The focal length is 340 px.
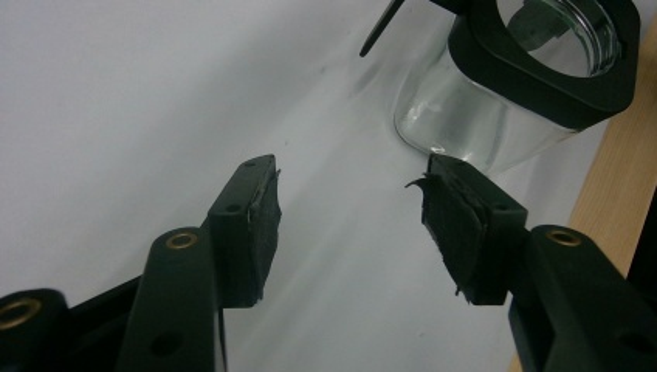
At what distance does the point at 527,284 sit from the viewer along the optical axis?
0.07 metres

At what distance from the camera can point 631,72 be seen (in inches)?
5.23

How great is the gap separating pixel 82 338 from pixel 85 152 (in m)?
0.13

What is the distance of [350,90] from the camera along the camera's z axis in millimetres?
206

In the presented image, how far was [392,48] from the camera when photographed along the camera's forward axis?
0.22m

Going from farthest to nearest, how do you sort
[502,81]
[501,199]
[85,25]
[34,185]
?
[85,25]
[34,185]
[502,81]
[501,199]

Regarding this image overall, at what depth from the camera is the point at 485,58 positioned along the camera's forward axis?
0.12 meters

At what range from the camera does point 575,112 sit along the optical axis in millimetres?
123

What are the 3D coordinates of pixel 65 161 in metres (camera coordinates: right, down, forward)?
(-0.124, -0.011, 0.157)

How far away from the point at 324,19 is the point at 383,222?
139 millimetres

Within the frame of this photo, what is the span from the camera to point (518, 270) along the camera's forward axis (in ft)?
0.25

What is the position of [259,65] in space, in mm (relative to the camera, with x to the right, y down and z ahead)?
(-41, -71, 197)

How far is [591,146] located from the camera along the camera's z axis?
0.23 m

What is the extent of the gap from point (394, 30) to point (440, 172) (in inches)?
6.52

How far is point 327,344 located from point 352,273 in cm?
3.5

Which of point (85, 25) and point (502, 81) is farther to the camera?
point (85, 25)

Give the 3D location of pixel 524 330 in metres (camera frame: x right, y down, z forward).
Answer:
(0.040, 0.029, 0.068)

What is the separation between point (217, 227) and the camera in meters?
0.08

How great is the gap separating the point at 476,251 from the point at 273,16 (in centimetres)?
19.4

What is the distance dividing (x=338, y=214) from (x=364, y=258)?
26mm

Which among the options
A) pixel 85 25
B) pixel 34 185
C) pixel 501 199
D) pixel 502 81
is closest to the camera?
pixel 501 199

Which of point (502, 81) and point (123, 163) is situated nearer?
point (502, 81)

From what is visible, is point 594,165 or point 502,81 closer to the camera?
point 502,81
